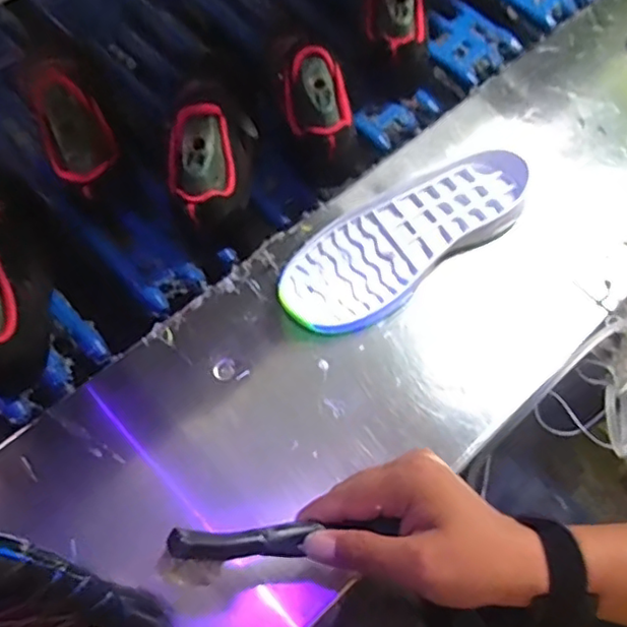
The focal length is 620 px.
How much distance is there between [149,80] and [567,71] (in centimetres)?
42.4

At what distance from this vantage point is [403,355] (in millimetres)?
490

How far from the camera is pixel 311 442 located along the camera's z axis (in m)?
0.453

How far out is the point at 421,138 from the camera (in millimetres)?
593

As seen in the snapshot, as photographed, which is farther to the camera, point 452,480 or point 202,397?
point 202,397

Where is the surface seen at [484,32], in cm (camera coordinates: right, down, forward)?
(18.9, -30.9, 71.5)

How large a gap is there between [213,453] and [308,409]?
7.7 centimetres

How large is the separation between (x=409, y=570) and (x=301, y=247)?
29.4 cm

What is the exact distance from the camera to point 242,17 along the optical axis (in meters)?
0.706

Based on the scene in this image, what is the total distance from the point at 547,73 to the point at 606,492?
81.8 centimetres

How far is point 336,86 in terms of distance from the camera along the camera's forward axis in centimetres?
57.2

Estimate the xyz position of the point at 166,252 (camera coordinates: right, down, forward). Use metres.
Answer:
(-0.130, -0.052, 0.565)

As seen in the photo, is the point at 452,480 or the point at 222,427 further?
the point at 222,427

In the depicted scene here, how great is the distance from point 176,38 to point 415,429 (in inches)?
19.22

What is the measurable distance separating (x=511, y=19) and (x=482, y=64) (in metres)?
0.116

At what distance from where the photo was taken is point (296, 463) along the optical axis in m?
0.445

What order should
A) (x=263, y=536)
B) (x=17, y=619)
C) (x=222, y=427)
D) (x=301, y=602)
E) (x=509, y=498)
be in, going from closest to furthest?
(x=17, y=619)
(x=263, y=536)
(x=301, y=602)
(x=222, y=427)
(x=509, y=498)

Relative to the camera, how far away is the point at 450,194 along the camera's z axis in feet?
1.825

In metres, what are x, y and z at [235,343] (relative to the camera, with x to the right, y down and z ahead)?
(-0.061, 0.025, 0.488)

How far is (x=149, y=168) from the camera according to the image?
629 mm

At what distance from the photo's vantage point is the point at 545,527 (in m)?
0.340

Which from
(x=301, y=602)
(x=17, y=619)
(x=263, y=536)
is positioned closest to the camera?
(x=17, y=619)

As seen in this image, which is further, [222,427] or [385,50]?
[385,50]
